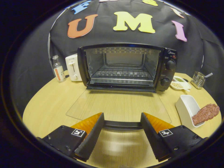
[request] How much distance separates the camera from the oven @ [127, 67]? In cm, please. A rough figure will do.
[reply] 42 cm
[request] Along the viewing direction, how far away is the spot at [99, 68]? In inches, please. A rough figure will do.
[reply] 15 in
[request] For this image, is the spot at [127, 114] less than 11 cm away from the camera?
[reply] no
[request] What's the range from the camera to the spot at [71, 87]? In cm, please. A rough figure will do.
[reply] 36 cm
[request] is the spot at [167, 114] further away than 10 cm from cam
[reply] yes
